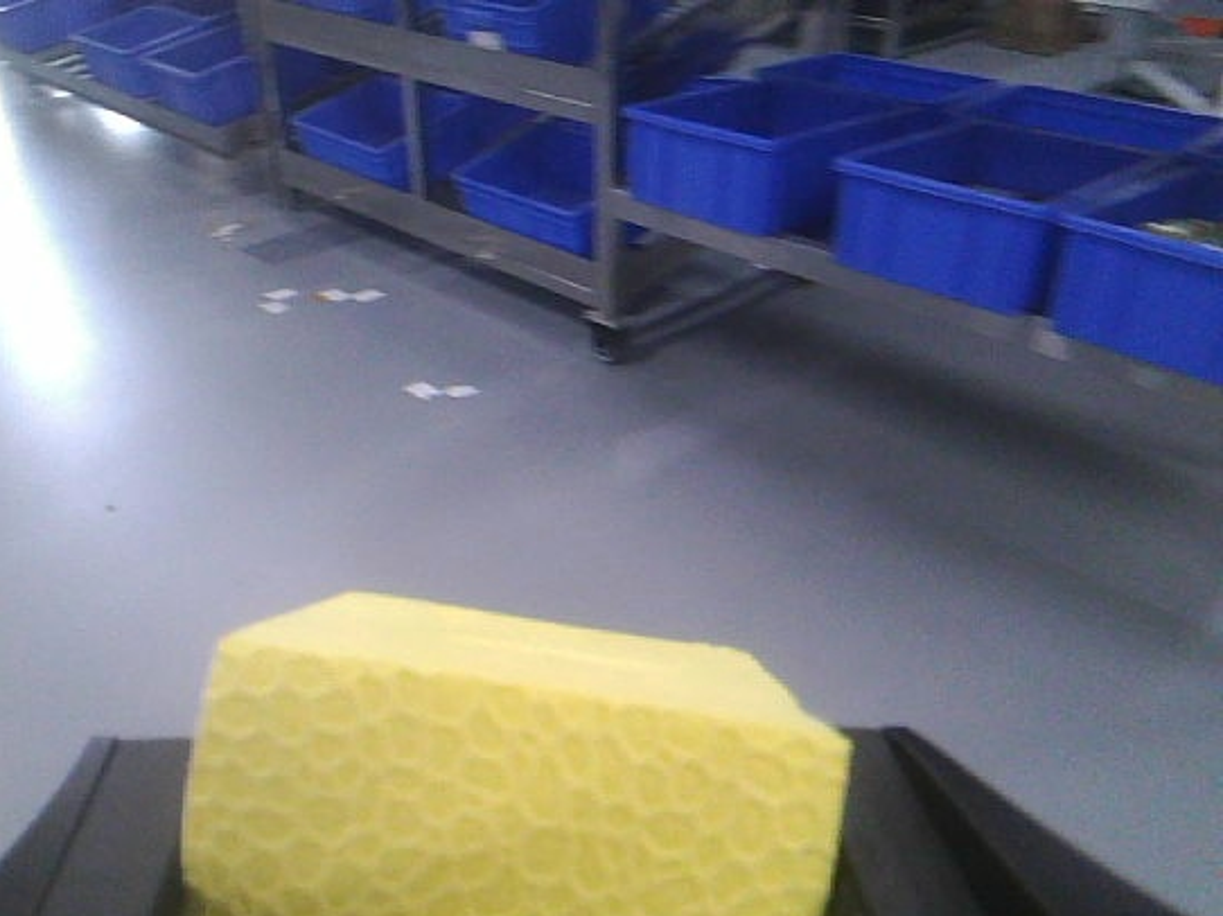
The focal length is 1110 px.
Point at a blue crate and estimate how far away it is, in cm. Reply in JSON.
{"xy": [948, 213], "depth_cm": 168.9}
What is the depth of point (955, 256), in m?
1.71
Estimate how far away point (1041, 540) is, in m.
1.86
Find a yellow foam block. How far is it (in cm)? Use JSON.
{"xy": [497, 847], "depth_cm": 9.4}
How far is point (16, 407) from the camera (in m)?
2.34
